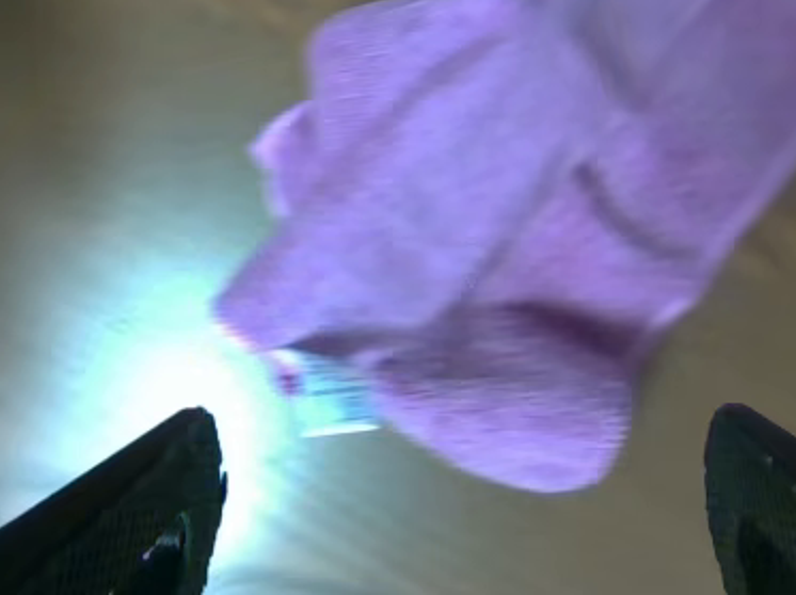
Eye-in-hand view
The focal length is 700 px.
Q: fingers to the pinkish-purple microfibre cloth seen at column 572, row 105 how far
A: approx. 7.3 in
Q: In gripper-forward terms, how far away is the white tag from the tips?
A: approx. 5.7 in
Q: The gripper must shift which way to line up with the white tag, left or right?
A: left
